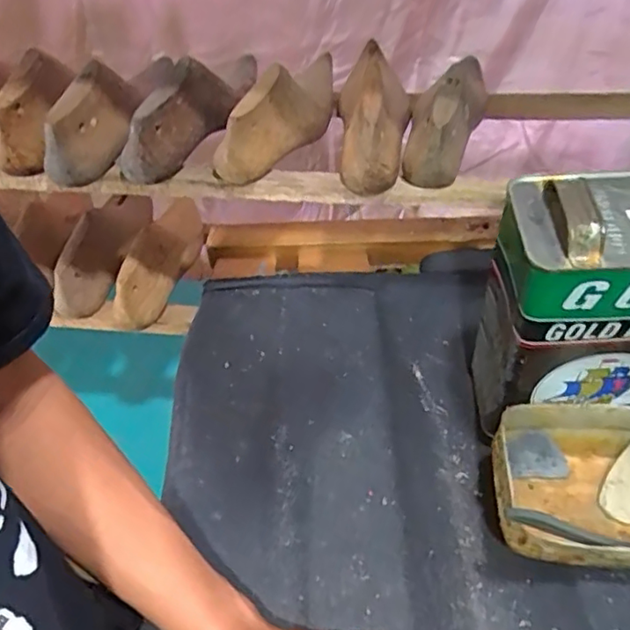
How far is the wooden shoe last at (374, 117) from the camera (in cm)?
61.4
